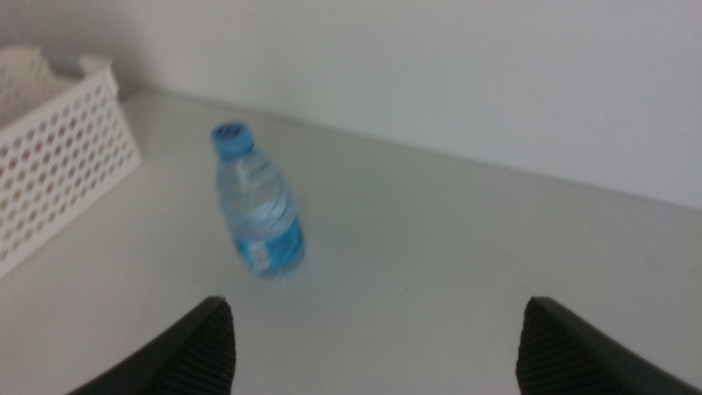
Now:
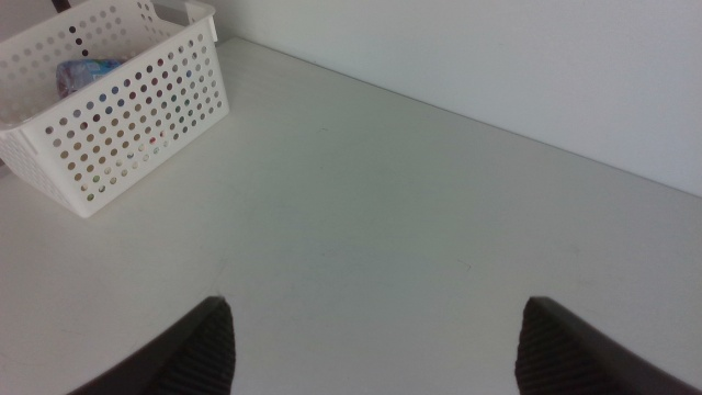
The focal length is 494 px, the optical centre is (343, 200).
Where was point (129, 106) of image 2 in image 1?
[24, 166]
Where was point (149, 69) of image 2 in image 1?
[43, 126]
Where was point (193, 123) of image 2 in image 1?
[102, 177]
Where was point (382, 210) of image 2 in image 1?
[308, 241]
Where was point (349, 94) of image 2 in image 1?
[266, 130]
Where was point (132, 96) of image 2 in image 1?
[25, 155]
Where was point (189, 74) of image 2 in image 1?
[90, 127]
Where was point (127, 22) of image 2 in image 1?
[20, 82]
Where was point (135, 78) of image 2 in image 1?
[27, 137]
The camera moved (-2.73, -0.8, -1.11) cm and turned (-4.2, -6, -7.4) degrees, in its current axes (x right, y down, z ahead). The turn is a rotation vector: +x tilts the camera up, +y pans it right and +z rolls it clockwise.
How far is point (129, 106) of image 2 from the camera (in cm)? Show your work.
Match in image 1: (24, 166)
Lens distortion: small
With the camera's turn undone = (24, 166) rotated by (4.2, 6, 7.4) degrees = (99, 97)
Parallax in x = 99 - 129 = -30 px
Pixels from centre = 99 - 343 = -244 px
Depth = (focal length * move right - pixels from centre * move ahead) / parallax = (494 * (-2.73) - (-244) * (-1.11)) / (-30) = (-1348.62 - 270.84) / (-30) = -1619.46 / (-30) = 54.0 cm
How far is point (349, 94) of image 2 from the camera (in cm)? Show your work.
Match in image 1: (266, 130)
Lens distortion: small
With the camera's turn undone = (266, 130) rotated by (4.2, 6, 7.4) degrees = (330, 87)
Parallax in x = 330 - 349 = -19 px
Pixels from centre = 330 - 343 = -13 px
Depth = (focal length * move right - pixels from centre * move ahead) / parallax = (494 * (-2.73) - (-13) * (-1.11)) / (-19) = (-1348.62 - 14.43) / (-19) = -1363.05 / (-19) = 71.7 cm
